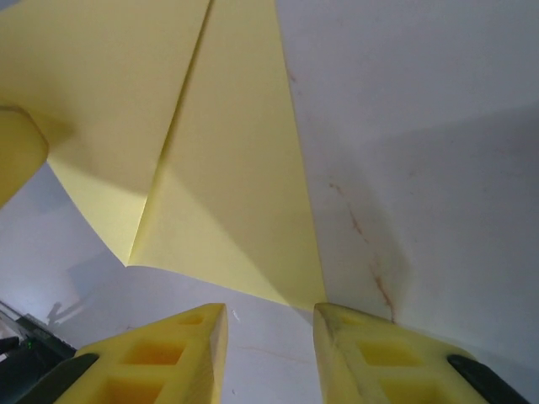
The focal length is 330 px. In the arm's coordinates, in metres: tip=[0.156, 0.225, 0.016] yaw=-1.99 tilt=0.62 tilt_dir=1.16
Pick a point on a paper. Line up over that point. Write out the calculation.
Paper: at (227, 220)
Spot straight below the gripper: (286, 305)
Gap right in the image ≈ -0.022 m
Gap up in the image ≈ 0.022 m
Image right, in the arm's axes = (cos(yaw), sin(yaw)) = (cos(-1.99), sin(-1.99)) = (-0.407, -0.913)
Image up, in the arm's axes = (-sin(yaw), cos(yaw)) = (0.913, -0.407)
Move = gap right × image right + gap up × image up = -0.022 × (-0.407, -0.913) + 0.022 × (0.913, -0.407) = (0.029, 0.011) m
Goal = tip + move = (0.156, 0.225) + (0.029, 0.011) = (0.185, 0.236) m
Distance to move = √(0.029² + 0.011²) = 0.031 m
Already lined up (within 0.02 m)? 0.031 ≥ 0.02, so no
